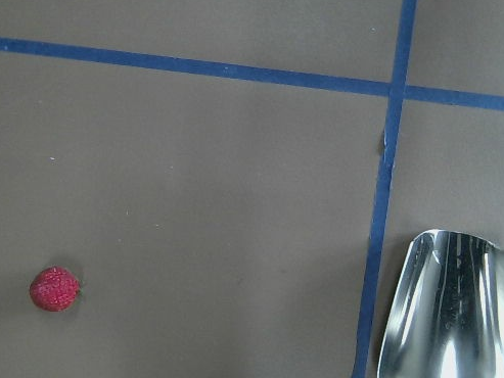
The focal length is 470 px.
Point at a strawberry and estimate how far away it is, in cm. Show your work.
Pixel: (55, 286)
Opposite edges: (37, 276), (72, 303)
Span in the image = √((72 − 37)² + (303 − 276)²) = 44 px
True span ≈ 2.9 cm
Depth = focal length × true span / span in the image = 470 × 2.9 / 44 = 31.0 cm
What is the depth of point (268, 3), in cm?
33.8
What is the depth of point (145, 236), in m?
0.342
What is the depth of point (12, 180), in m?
0.346
